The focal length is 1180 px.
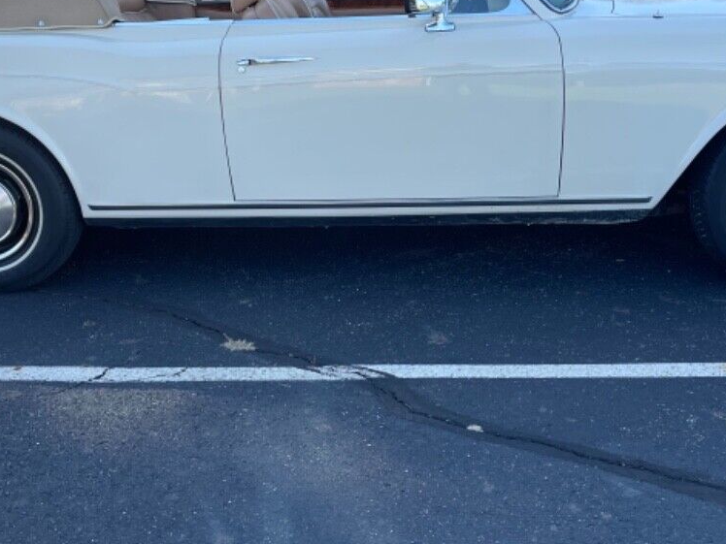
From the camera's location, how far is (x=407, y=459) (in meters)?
3.37

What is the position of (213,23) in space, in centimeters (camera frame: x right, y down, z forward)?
(-57, -94, 442)

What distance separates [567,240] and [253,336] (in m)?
1.67

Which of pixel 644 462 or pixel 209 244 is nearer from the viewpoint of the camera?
pixel 644 462

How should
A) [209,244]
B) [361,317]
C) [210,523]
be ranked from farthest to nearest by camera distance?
1. [209,244]
2. [361,317]
3. [210,523]

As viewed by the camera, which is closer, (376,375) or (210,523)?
(210,523)

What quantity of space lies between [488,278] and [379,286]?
1.45 feet

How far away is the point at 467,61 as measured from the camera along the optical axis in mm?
4252

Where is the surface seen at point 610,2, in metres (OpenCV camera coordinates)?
(1.00, -1.09, 4.71)

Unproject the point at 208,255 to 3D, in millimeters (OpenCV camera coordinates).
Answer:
(-678, -75, 5188)

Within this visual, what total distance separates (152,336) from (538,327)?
139cm

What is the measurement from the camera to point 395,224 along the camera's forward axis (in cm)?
447

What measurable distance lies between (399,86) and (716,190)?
124cm

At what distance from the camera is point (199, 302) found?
4.61 meters

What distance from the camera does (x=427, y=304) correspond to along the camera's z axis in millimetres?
4528

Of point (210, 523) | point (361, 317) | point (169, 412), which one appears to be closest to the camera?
point (210, 523)

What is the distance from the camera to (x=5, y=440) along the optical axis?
3527 millimetres

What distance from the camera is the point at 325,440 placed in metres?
3.48

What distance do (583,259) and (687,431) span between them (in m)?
1.59

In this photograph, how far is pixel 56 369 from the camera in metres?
4.02

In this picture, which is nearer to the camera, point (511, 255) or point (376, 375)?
point (376, 375)

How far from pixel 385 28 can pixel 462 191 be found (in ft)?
2.18

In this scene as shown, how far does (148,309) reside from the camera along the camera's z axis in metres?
4.54
